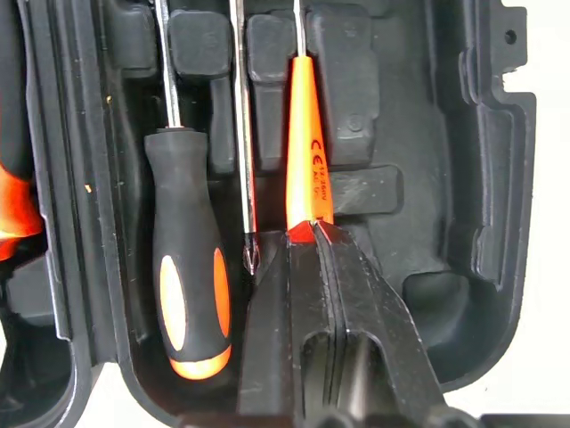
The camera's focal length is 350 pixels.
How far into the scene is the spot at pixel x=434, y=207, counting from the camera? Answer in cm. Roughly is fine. 14 cm
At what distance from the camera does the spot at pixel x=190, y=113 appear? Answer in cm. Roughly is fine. 12 cm
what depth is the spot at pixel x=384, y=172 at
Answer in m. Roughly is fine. 0.13 m
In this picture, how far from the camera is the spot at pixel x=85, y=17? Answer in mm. 97 mm
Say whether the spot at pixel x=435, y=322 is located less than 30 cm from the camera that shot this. yes
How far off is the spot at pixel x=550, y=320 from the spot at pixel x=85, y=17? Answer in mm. 209 mm
